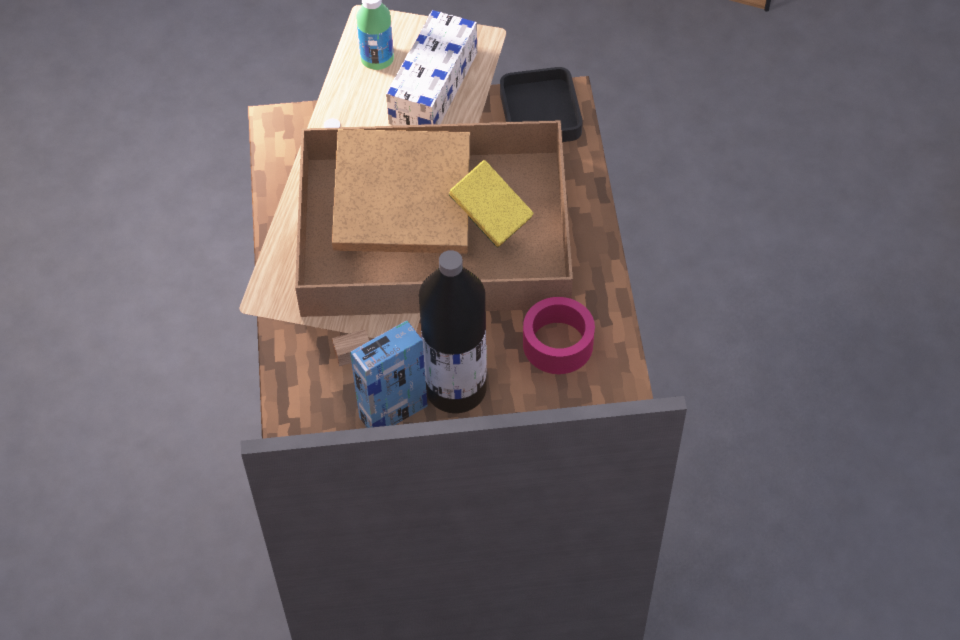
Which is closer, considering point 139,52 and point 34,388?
point 34,388

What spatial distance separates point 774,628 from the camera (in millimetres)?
2843

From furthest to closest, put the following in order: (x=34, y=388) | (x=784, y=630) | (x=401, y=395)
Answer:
(x=34, y=388) → (x=784, y=630) → (x=401, y=395)

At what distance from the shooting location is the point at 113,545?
2945 millimetres

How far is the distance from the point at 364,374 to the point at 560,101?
697mm

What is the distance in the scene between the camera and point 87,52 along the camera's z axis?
3626mm

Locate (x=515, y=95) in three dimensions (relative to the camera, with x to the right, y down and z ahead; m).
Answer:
(0.058, -0.364, 2.613)

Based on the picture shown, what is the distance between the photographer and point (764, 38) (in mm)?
3629

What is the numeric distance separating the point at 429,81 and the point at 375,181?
23.3cm

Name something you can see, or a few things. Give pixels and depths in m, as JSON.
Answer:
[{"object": "sponge", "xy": [491, 203], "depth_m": 2.364}, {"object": "tray", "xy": [542, 99], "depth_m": 2.607}]

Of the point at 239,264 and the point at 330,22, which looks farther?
the point at 330,22

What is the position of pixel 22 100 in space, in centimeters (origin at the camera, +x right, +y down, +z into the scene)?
(-100.8, -48.4, 354.8)

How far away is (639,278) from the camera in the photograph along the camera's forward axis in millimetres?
3265

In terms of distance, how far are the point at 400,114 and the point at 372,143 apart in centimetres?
15.0

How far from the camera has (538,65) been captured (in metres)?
3.591

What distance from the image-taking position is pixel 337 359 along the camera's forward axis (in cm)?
233.0

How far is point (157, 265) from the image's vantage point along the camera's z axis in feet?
10.812

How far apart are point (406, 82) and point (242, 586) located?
0.978 meters
